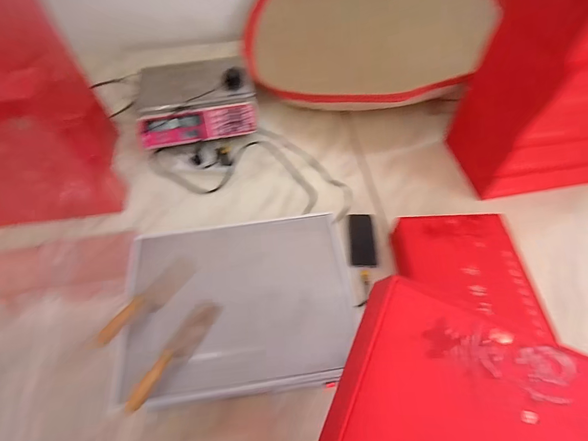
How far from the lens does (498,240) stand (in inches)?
26.26

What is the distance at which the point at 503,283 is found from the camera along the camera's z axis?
621 millimetres

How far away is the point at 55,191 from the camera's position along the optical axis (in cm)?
80.5

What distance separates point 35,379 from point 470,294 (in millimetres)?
877

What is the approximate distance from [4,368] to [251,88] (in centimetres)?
89.8

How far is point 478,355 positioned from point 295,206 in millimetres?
614

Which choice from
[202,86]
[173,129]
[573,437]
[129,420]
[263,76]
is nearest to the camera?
[573,437]

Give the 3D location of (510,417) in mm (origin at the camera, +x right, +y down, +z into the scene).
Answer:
(209, 190, 304)

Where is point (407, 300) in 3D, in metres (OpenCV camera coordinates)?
(0.120, 0.084, 0.331)

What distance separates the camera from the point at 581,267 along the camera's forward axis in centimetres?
74.5

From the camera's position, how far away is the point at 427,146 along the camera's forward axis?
3.045 ft

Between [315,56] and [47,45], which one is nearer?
[47,45]

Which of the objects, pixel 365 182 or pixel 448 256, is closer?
pixel 448 256

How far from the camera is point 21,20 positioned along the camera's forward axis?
24.99 inches

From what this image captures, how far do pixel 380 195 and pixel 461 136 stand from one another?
276 millimetres

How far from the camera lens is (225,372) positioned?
0.544m

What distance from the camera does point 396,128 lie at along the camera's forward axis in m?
0.945

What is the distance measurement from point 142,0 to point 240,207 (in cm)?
100.9

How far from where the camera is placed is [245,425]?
1.973 feet

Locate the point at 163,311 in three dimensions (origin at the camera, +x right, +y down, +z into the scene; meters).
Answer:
(-0.237, 0.165, 0.570)

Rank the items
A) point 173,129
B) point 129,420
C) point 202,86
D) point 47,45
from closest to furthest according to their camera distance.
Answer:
point 129,420, point 47,45, point 173,129, point 202,86

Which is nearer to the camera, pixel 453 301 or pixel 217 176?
pixel 453 301

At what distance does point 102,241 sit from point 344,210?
61.1cm
